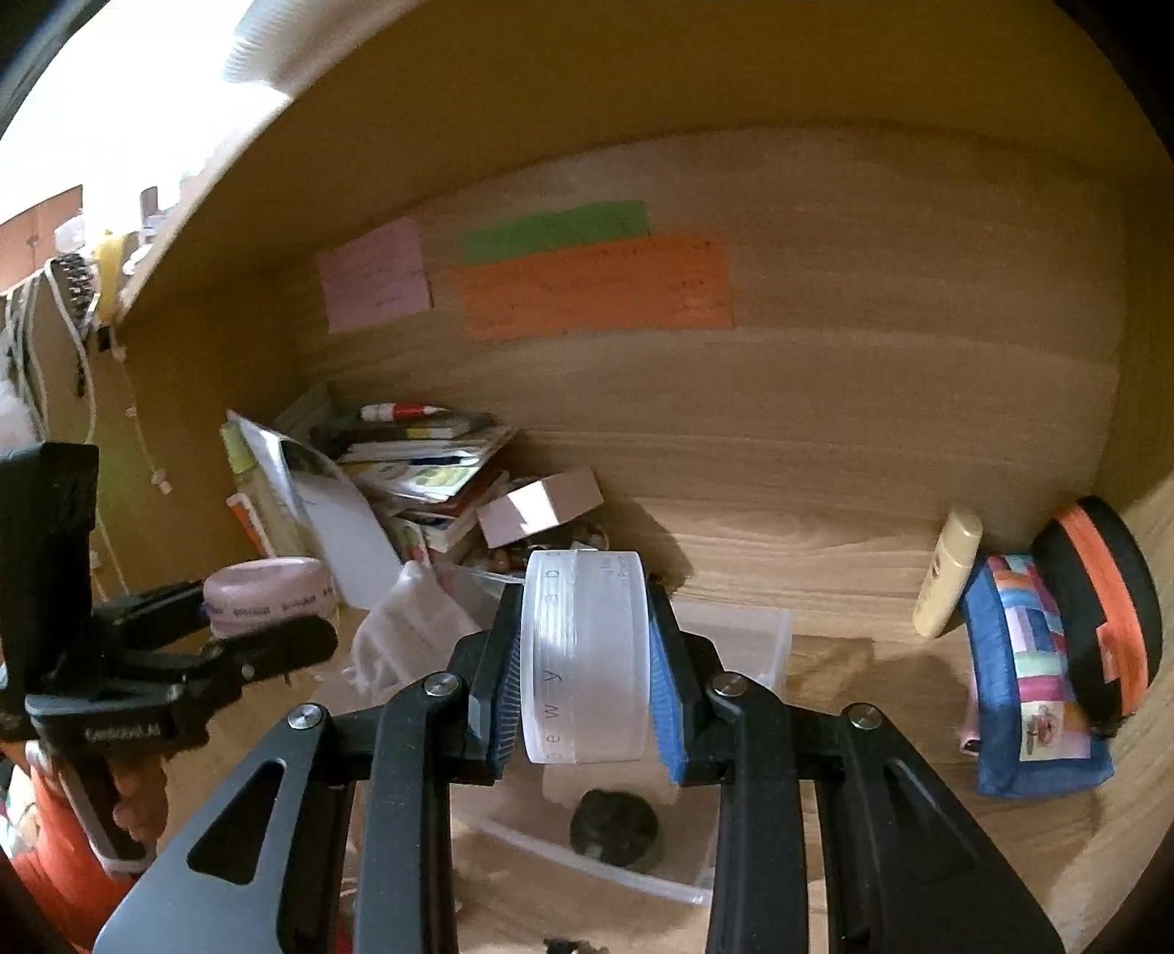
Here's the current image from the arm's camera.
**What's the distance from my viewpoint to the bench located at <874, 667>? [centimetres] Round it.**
Roughly 25 centimetres

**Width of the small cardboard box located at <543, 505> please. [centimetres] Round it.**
Roughly 3 centimetres

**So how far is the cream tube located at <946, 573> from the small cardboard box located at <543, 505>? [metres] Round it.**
Roughly 0.28 metres

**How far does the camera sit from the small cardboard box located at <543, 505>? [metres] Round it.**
Roughly 0.30 metres

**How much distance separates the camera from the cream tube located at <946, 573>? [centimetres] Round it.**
Roughly 22 centimetres

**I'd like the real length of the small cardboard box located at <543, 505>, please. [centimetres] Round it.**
Roughly 9 centimetres

